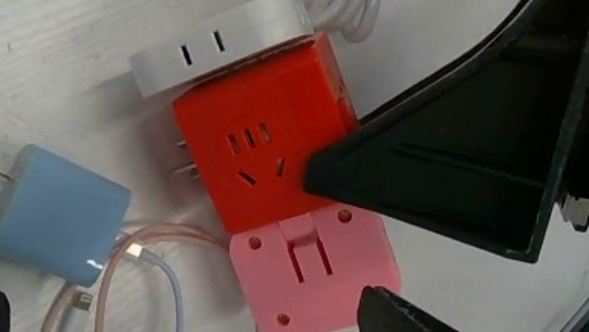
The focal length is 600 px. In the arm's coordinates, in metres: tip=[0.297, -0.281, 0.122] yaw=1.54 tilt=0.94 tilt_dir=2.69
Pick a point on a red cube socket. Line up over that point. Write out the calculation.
Red cube socket: at (262, 138)
Going straight down, the gripper lands at: (81, 261)
Offset right in the picture ~ 0.056 m
Offset up in the picture ~ 0.046 m
Picture right, in the arm's axes = (cos(yaw), sin(yaw)) = (cos(1.54), sin(1.54)) = (0.031, 1.000)
Picture up, in the arm's axes = (-sin(yaw), cos(yaw)) = (-1.000, 0.031)
Move = offset right * picture right + offset up * picture up = 0.056 * (0.031, 1.000) + 0.046 * (-1.000, 0.031) = (-0.044, 0.057) m
Target = tip + move = (0.297, -0.281) + (-0.044, 0.057) = (0.253, -0.224) m
Distance to move = sqrt((-0.044)**2 + 0.057**2) = 0.072 m
Lined up to begin with (within 0.02 m)? 0.072 >= 0.02, so no
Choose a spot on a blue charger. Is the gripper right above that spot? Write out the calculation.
Blue charger: at (51, 213)
Going straight down, the gripper lands at: (81, 261)
Offset right in the picture ~ -0.012 m
Offset up in the picture ~ 0.019 m
Picture right, in the arm's axes = (cos(yaw), sin(yaw)) = (cos(1.54), sin(1.54)) = (0.031, 1.000)
Picture up, in the arm's axes = (-sin(yaw), cos(yaw)) = (-1.000, 0.031)
Move = offset right * picture right + offset up * picture up = -0.012 * (0.031, 1.000) + 0.019 * (-1.000, 0.031) = (-0.019, -0.011) m
Target = tip + move = (0.297, -0.281) + (-0.019, -0.011) = (0.278, -0.292) m
Distance to move = sqrt((-0.019)**2 + (-0.011)**2) = 0.022 m
Lined up (within 0.02 m)? 0.022 >= 0.02, so no
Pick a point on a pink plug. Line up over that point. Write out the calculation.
Pink plug: at (312, 273)
Going straight down, the gripper lands at: (81, 261)
Offset right in the picture ~ 0.085 m
Offset up in the picture ~ -0.006 m
Picture right, in the arm's axes = (cos(yaw), sin(yaw)) = (cos(1.54), sin(1.54)) = (0.031, 1.000)
Picture up, in the arm's axes = (-sin(yaw), cos(yaw)) = (-1.000, 0.031)
Move = offset right * picture right + offset up * picture up = 0.085 * (0.031, 1.000) + (-0.006) * (-1.000, 0.031) = (0.009, 0.085) m
Target = tip + move = (0.297, -0.281) + (0.009, 0.085) = (0.306, -0.196) m
Distance to move = sqrt(0.009**2 + 0.085**2) = 0.085 m
Lined up to begin with (within 0.02 m)? 0.085 >= 0.02, so no
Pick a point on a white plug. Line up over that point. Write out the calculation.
White plug: at (216, 49)
Going straight down, the gripper lands at: (81, 261)
Offset right in the picture ~ 0.036 m
Offset up in the picture ~ 0.075 m
Picture right, in the arm's axes = (cos(yaw), sin(yaw)) = (cos(1.54), sin(1.54)) = (0.031, 1.000)
Picture up, in the arm's axes = (-sin(yaw), cos(yaw)) = (-1.000, 0.031)
Move = offset right * picture right + offset up * picture up = 0.036 * (0.031, 1.000) + 0.075 * (-1.000, 0.031) = (-0.074, 0.038) m
Target = tip + move = (0.297, -0.281) + (-0.074, 0.038) = (0.223, -0.243) m
Distance to move = sqrt((-0.074)**2 + 0.038**2) = 0.083 m
Lined up to begin with (within 0.02 m)? 0.083 >= 0.02, so no
